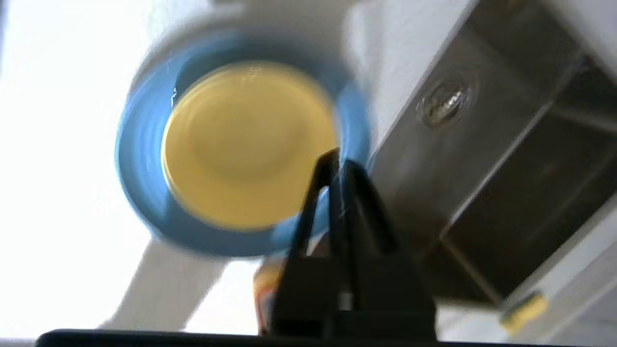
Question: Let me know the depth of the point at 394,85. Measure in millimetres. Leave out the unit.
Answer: 274

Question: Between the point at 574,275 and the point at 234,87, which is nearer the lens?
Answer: point at 234,87

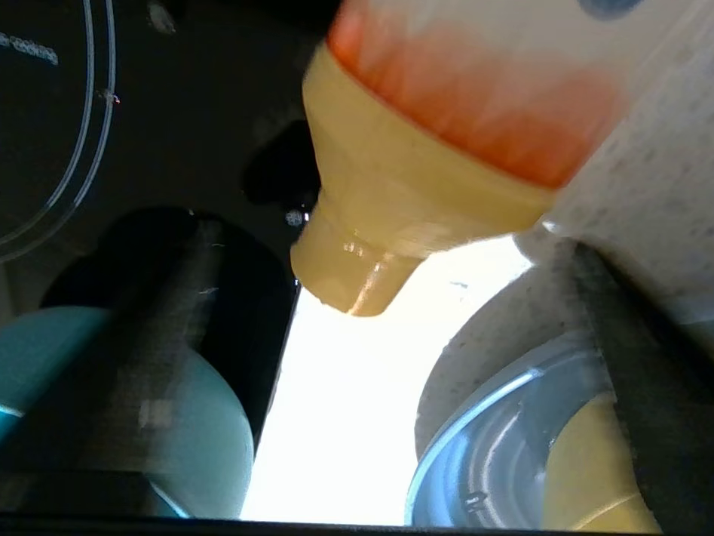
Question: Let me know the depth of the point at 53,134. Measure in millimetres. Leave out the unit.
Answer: 133

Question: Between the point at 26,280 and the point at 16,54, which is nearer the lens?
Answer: point at 16,54

